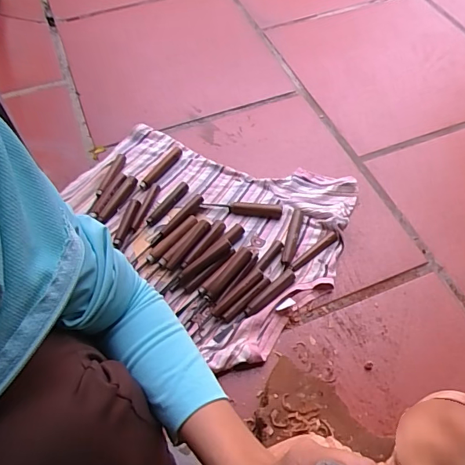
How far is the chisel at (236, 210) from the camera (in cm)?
81.0
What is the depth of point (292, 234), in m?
0.75
